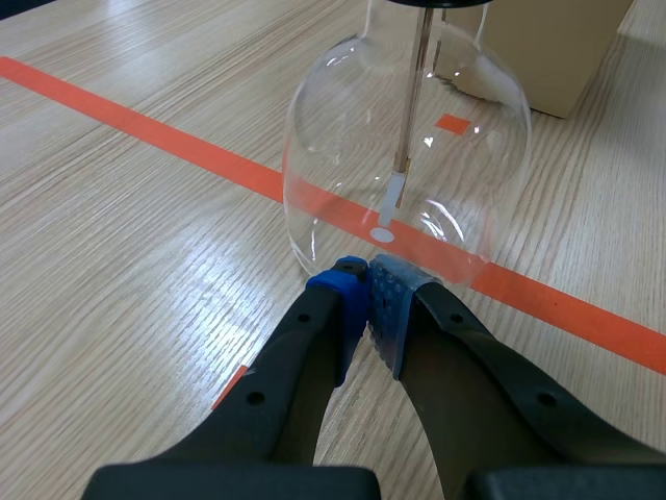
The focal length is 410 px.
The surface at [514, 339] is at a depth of 171 mm.
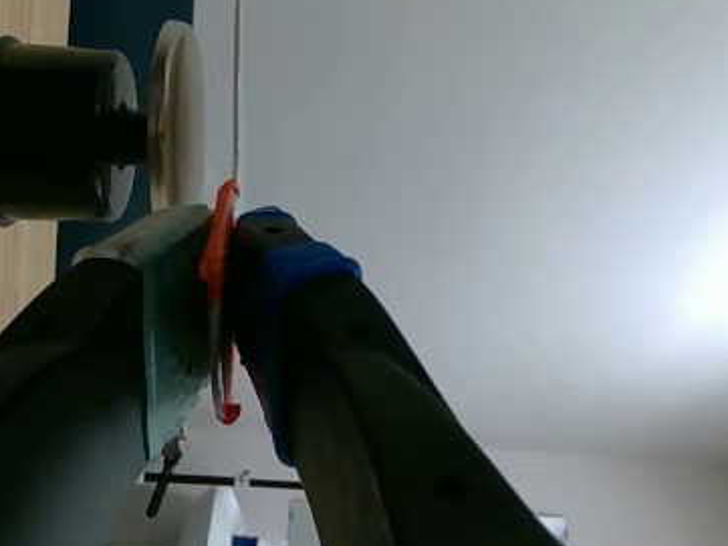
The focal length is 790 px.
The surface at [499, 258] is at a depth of 1716 mm.
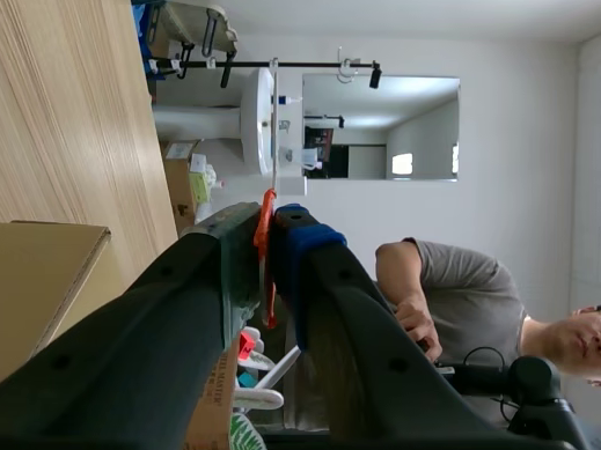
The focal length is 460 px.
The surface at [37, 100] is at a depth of 300 mm.
